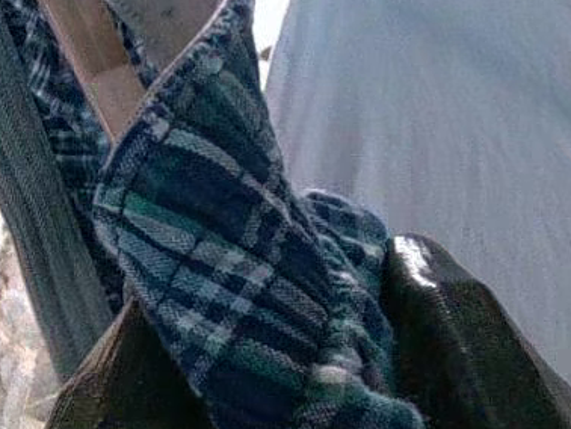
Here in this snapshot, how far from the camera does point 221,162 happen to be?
64 millimetres

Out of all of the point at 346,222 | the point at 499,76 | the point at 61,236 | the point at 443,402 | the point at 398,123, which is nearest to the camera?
the point at 443,402

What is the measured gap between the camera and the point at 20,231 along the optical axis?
0.478 feet

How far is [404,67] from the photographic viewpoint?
0.846 ft

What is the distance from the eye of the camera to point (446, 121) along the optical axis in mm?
249

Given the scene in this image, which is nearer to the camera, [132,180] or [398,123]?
[132,180]

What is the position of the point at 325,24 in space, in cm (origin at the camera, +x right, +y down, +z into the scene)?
(1.8, -8.7, 28.8)

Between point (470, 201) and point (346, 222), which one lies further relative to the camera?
point (470, 201)

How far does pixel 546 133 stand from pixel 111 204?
18.8 centimetres

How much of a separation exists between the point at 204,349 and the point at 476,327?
0.03 m

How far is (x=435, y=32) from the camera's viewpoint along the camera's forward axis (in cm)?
23.8

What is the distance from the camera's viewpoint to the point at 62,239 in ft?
0.47

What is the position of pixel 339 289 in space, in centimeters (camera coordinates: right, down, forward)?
(0.6, 0.9, 7.0)

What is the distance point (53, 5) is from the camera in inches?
4.43

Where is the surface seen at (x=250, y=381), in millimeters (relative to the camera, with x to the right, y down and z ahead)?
(-4, 17, 61)

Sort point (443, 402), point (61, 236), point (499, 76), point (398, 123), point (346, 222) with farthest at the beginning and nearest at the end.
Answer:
point (398, 123), point (499, 76), point (61, 236), point (346, 222), point (443, 402)

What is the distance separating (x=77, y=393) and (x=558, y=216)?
7.87 inches

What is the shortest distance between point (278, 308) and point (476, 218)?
0.20 metres

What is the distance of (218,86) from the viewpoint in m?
0.07

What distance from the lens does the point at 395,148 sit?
0.28 m
